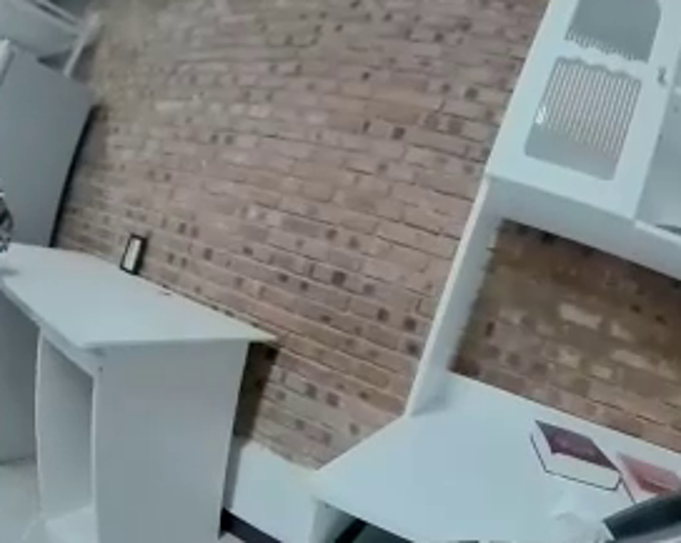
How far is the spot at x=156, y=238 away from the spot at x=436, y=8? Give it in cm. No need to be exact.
About 130 cm
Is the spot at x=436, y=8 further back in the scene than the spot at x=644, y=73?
Yes
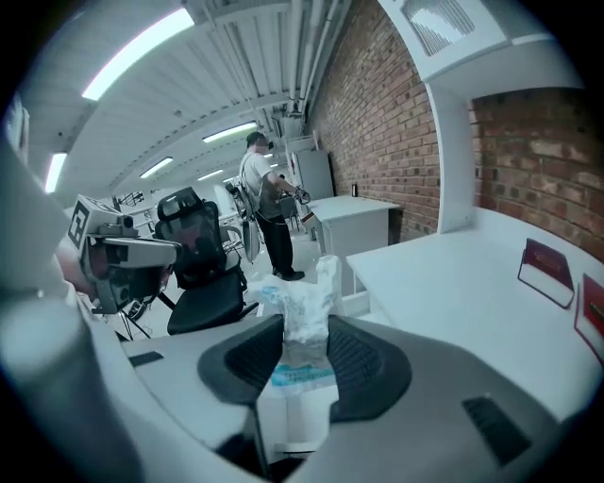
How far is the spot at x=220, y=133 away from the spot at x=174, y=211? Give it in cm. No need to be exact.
About 252 cm
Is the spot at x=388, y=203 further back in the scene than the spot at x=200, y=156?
No
